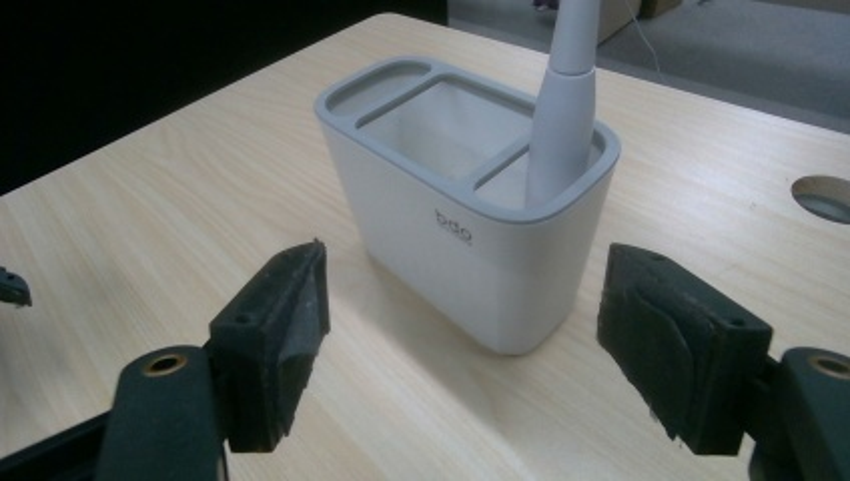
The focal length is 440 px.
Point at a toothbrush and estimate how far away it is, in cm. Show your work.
Location: (564, 109)
Opposite edges: (538, 100), (594, 106)
Span in pixels = sqrt((594 - 538)^2 + (106 - 100)^2) = 56 px
Actual span ≈ 2.0 cm
Distance from the camera = focal length * actual span / span in pixels = 440 * 2.0 / 56 = 15.7 cm
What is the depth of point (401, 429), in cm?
22.5
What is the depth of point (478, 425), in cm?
22.1
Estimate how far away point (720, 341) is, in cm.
6.5
